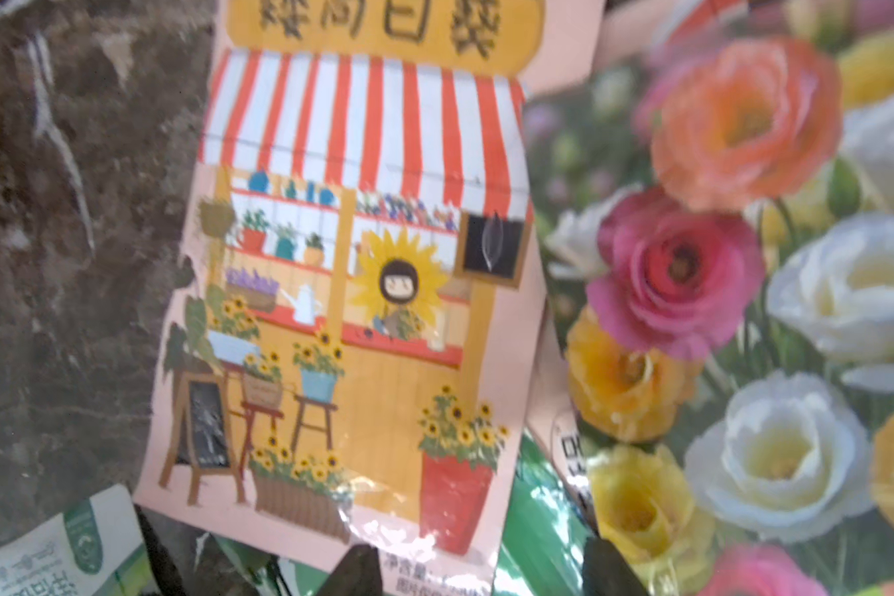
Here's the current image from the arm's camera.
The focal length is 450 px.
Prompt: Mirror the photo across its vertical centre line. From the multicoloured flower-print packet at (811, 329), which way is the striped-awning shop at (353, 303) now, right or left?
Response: right

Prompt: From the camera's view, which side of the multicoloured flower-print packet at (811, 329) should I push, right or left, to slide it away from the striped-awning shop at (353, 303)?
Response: left

